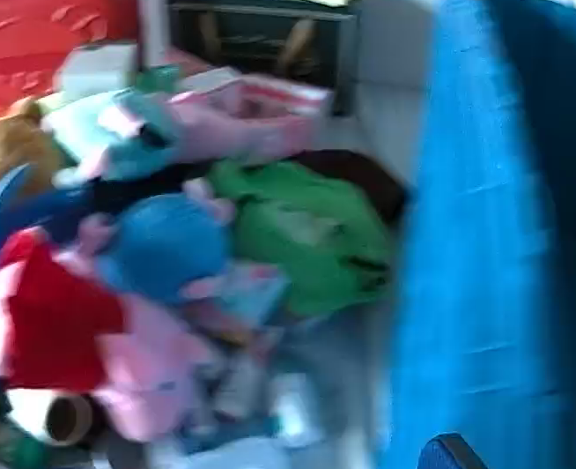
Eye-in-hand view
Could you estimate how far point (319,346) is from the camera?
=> 52.0 centimeters
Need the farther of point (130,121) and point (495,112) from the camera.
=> Point (130,121)
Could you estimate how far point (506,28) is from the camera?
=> 50.2 centimeters
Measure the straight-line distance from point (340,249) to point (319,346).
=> 10.1 centimeters
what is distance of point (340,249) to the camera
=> 55.4 centimeters
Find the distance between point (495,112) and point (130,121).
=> 29.5 centimeters
